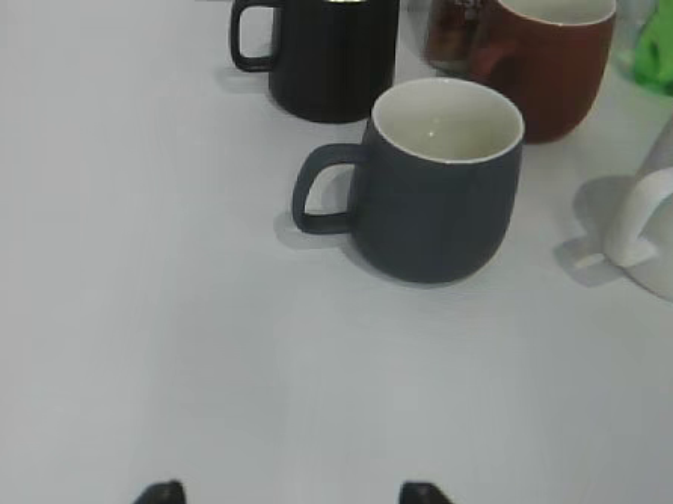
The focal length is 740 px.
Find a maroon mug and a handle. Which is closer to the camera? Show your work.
Maroon mug: pixel (539, 52), depth ≈ 46.3 cm
Handle: pixel (626, 248), depth ≈ 39.4 cm
Compare the depths: 39.4 < 46.3
Closer: handle
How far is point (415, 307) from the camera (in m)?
0.40
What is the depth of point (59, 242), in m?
0.43
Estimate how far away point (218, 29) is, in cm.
61.6
